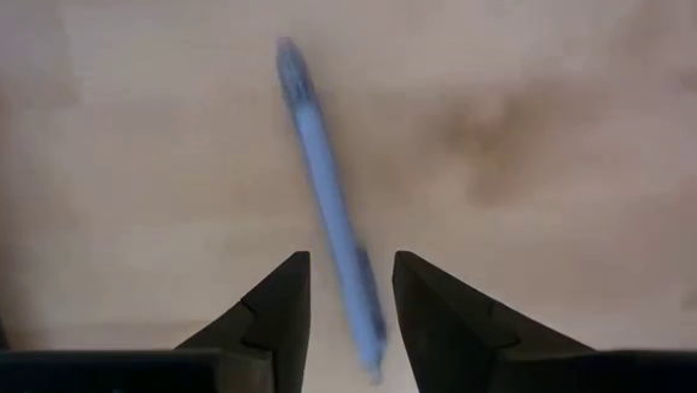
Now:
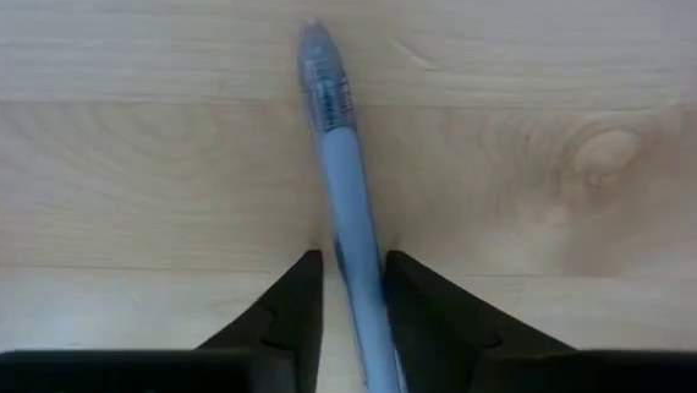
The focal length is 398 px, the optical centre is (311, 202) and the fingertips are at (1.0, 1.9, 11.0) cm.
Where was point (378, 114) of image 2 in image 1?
[332, 96]
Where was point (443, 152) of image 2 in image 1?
[376, 120]
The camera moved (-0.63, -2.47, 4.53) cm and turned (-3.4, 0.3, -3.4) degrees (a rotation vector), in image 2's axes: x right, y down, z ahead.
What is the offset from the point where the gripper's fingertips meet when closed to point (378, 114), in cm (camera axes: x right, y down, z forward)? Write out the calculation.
Same point in image 1: (332, 96)
Lens distortion: small
With the camera's turn undone = (332, 96) rotated by (3.4, -0.3, 3.4) degrees = (337, 72)
Disparity in y = 72 - 114 = -42 px
Pixels from centre = 72 - 202 = -130 px
Depth = (focal length * move down - pixels from centre * move ahead) / disparity = (398 * (-2.47) - (-130) * 4.53) / (-42) = (-983.06 - (-588.9)) / (-42) = -394.16 / (-42) = 9.4 cm
Right of the camera = (x - centre x) * depth / focal length = (378 - 311) * 9.4 / 398 = 1.6 cm
Down from the camera = (y - centre y) * depth / focal length = (114 - 202) * 9.4 / 398 = -2.1 cm
Offset = (right, down, depth) - fingertips = (1.6, -2.1, 9.4) - (1.0, 1.9, 11.0) = (0.6, -4.0, -1.6) cm
Between the fingers? no
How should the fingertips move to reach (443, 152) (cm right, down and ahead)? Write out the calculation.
Same point in image 1: (376, 120)
Lens distortion: small
With the camera's turn undone = (376, 120) rotated by (3.4, -0.3, 3.4) degrees = (380, 99)
Disparity in x = 380 - 443 = -63 px
Pixels from centre = 380 - 311 = 69 px
Depth = (focal length * move right - pixels from centre * move ahead) / disparity = (398 * (-0.63) - 69 * 4.53) / (-63) = (-250.74 - 312.57) / (-63) = -563.31 / (-63) = 8.9 cm
Right of the camera = (x - centre x) * depth / focal length = (443 - 311) * 8.9 / 398 = 3.0 cm
Down from the camera = (y - centre y) * depth / focal length = (152 - 202) * 8.9 / 398 = -1.1 cm
Offset = (right, down, depth) - fingertips = (3.0, -1.1, 8.9) - (1.0, 1.9, 11.0) = (2.0, -3.0, -2.1) cm
Between the fingers? no
